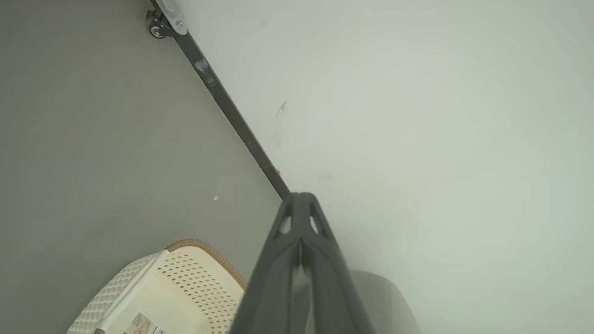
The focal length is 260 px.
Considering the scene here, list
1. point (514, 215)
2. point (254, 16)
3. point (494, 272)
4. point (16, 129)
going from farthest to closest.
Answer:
point (494, 272), point (514, 215), point (254, 16), point (16, 129)

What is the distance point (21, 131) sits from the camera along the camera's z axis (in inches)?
14.66

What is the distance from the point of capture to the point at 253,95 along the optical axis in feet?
2.394

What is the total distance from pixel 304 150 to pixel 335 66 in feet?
0.869

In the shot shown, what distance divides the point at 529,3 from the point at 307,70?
18.86 inches

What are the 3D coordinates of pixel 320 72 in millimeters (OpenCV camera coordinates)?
(59, -239, 651)

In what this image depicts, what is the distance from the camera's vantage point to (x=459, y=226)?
0.817 meters

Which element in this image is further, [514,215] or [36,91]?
[514,215]

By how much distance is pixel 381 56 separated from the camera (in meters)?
0.598

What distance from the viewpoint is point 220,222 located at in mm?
657

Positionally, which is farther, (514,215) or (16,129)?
(514,215)

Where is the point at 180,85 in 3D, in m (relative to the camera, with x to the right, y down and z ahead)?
(-0.299, -0.211, 0.669)

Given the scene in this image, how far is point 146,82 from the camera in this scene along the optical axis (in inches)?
22.98

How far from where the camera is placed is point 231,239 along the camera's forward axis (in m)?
0.671

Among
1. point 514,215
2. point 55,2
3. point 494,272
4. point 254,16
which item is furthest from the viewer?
point 494,272

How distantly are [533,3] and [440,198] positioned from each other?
0.521m

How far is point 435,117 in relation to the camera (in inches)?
25.46

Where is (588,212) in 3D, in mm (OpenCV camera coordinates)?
(814, 128, 661)

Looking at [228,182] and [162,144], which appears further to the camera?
[228,182]

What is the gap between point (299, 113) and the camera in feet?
2.387

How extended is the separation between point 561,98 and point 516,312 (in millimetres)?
900

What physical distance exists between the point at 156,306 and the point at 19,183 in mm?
285

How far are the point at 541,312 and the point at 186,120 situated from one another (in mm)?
1434
